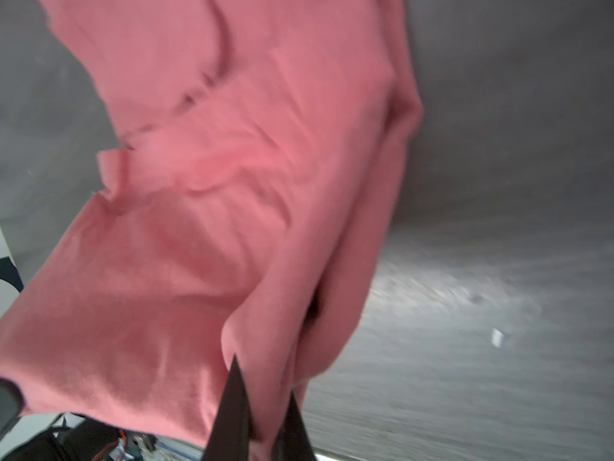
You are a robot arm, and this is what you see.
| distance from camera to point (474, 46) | 11.7cm |
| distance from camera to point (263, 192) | 15.0cm |
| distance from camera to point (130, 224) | 17.4cm |
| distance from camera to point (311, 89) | 12.7cm |
